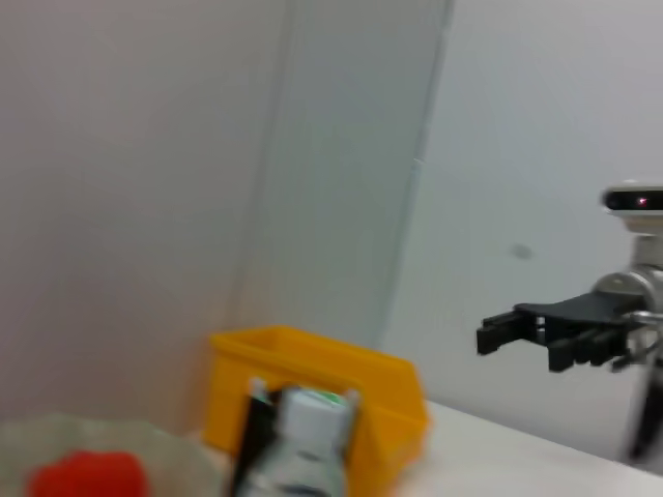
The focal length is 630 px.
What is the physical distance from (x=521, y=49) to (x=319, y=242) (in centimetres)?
46.1

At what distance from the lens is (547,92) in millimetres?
980

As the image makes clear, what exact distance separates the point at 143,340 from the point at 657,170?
734 millimetres

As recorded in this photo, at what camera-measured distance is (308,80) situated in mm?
775

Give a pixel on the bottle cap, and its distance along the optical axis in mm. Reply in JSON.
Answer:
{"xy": [308, 415], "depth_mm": 301}

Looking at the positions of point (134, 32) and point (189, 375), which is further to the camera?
point (189, 375)

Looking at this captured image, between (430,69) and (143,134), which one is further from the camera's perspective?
(430,69)

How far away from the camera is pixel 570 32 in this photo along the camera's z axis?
3.179ft

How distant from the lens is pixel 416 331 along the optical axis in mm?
1063

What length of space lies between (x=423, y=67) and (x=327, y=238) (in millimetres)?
348

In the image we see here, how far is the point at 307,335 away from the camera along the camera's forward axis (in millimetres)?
773

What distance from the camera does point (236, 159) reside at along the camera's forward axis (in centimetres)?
69.4

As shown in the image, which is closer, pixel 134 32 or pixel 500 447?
pixel 134 32

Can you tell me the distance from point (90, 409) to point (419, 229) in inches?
24.99

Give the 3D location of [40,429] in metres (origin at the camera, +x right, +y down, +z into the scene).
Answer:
(-0.238, 0.150, 0.536)

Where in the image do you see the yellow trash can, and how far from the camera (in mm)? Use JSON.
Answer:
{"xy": [352, 367], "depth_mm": 738}

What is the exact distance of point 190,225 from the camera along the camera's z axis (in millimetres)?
653

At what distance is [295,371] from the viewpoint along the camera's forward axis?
24.64 inches

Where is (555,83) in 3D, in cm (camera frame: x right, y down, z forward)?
(35.4, -25.8, 97.6)
